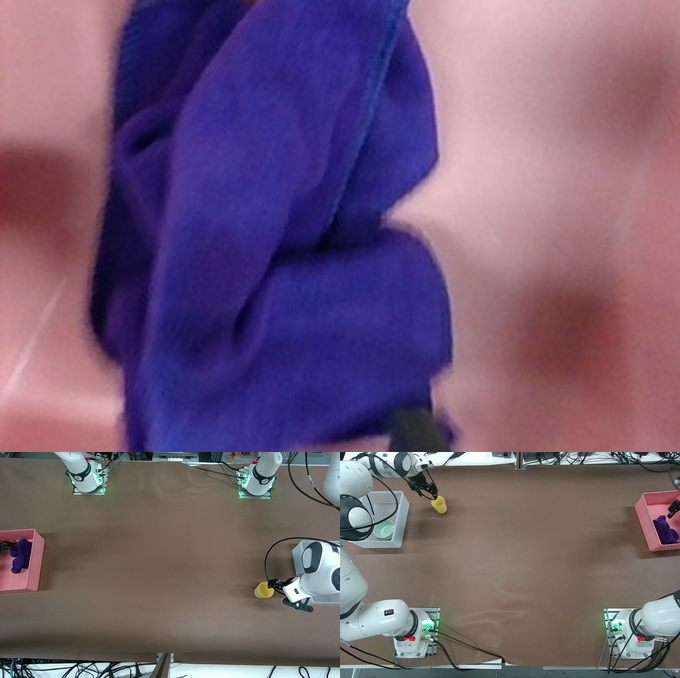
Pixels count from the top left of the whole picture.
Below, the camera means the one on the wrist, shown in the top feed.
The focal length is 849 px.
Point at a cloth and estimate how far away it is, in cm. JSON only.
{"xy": [274, 234], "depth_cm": 24.4}
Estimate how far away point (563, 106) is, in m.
0.28
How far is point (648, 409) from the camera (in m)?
0.27
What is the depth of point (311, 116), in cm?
23.9
